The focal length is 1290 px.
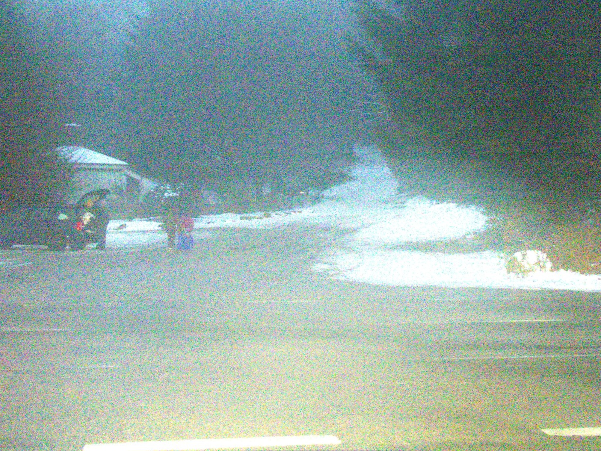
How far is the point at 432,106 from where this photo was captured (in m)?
43.6

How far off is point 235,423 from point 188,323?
685 cm

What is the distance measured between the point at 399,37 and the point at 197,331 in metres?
29.2

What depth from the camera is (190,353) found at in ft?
41.1

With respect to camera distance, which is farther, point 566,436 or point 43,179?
point 43,179

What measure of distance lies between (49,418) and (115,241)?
31488 mm

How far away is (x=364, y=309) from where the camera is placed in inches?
695

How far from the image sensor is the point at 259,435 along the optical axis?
817cm

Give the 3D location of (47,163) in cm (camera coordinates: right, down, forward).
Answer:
(-894, -218, 4563)

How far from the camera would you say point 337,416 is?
8988 millimetres

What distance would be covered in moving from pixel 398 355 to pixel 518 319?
422 centimetres

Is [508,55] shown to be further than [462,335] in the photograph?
Yes

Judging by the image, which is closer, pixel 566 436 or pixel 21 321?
pixel 566 436

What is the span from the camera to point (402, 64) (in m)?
43.6

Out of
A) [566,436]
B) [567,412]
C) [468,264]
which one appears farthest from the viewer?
[468,264]

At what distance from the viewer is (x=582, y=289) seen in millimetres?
22257

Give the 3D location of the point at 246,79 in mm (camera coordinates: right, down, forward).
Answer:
(-2996, -8045, 71475)

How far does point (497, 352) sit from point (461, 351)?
1.14 feet

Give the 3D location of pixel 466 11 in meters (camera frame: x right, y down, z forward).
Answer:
(5.27, -6.74, 40.66)

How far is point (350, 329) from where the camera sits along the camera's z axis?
15.0 m

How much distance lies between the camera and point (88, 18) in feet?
145

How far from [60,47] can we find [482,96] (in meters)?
15.1

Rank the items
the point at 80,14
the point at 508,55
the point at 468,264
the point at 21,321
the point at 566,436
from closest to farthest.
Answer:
the point at 566,436 → the point at 21,321 → the point at 468,264 → the point at 508,55 → the point at 80,14
